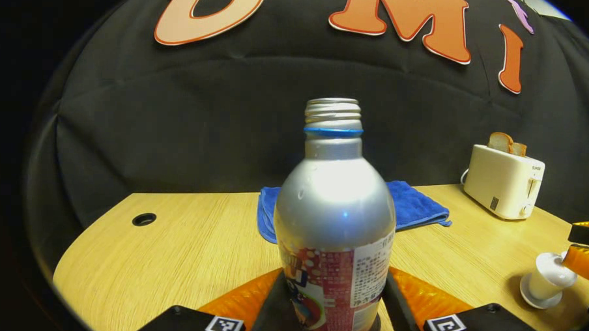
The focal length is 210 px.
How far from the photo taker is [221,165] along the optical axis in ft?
1.413

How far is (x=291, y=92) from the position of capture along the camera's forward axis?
0.379 metres

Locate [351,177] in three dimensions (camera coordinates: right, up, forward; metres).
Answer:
(0.023, -0.006, 0.083)

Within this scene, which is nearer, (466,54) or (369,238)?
(369,238)

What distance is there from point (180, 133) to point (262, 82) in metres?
0.216

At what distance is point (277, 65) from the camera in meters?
0.358

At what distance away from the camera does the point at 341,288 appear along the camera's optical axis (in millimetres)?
81

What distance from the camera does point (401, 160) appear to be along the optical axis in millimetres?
419

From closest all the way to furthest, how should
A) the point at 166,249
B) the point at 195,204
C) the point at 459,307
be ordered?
the point at 459,307 → the point at 166,249 → the point at 195,204

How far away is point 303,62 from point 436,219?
1.319 feet

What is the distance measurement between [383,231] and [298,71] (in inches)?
14.57

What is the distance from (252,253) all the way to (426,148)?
0.427m

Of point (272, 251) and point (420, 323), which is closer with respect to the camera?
point (420, 323)

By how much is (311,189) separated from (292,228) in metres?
0.020

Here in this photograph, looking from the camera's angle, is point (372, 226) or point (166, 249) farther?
point (166, 249)

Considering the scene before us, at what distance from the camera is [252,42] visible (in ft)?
1.104

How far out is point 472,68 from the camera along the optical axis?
309mm

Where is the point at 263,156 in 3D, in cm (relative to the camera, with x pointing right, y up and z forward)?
(-6.4, 2.2, 42.5)

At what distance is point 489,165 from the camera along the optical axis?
29.2 cm

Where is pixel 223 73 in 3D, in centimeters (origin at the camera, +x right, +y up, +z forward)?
(-14.8, 20.6, 36.3)

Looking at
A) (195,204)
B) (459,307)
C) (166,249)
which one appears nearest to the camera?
(459,307)

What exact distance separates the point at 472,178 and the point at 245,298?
1.698 ft

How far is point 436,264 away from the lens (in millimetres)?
186
